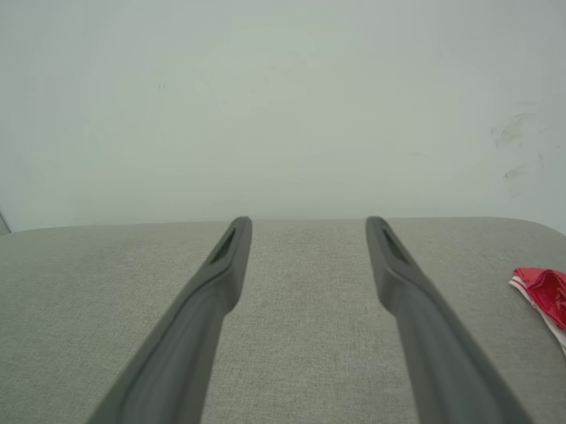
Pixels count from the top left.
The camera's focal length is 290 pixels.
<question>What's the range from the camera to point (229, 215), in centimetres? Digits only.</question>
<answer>75.3</answer>
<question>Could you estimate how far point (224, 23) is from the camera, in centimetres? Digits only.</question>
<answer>57.5</answer>
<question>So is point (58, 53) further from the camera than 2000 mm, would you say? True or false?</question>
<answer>false</answer>
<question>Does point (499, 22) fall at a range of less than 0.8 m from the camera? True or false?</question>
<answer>true</answer>
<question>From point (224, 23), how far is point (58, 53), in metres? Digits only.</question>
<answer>0.415</answer>
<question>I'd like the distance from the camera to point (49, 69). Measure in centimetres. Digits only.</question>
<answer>69.8</answer>
